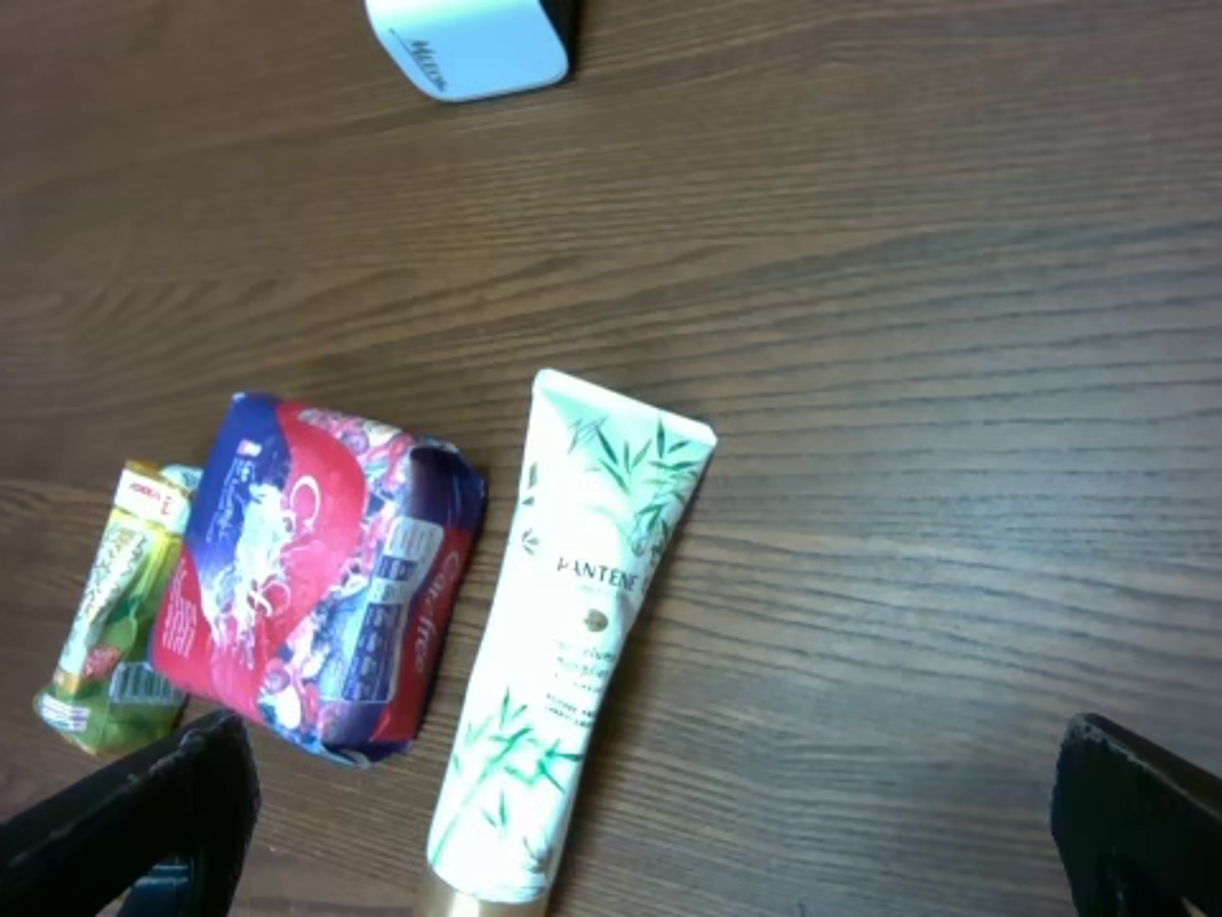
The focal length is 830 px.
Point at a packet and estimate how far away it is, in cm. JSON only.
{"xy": [342, 500], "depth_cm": 31.7}
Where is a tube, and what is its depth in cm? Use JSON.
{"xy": [614, 459], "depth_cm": 30.4}
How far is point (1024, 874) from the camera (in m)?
0.263
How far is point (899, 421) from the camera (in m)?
0.309
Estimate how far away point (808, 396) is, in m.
0.325
